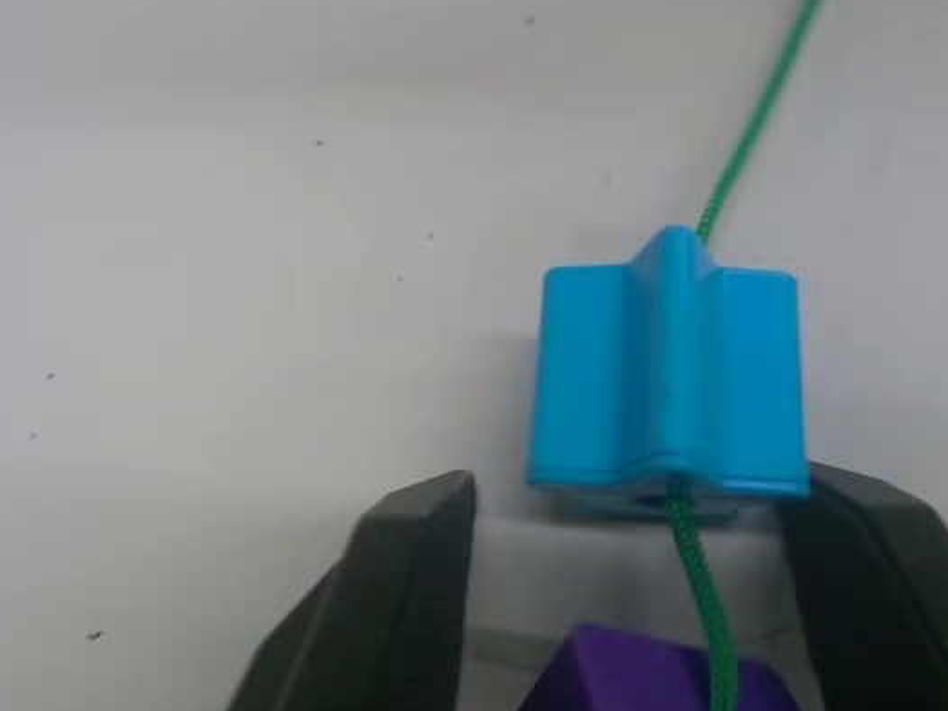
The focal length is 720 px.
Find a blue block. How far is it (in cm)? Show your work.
Pixel: (669, 352)
Endpoints: (539, 370), (800, 370)
Apparent size = 800 − 539 = 261 px
Real size ≈ 3.2 cm
Depth = focal length × real size ÷ apparent size = 720 × 3.2 ÷ 261 = 8.8 cm
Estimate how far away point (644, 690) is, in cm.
7.4
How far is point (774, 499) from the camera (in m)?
0.084
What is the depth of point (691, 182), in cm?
12.2
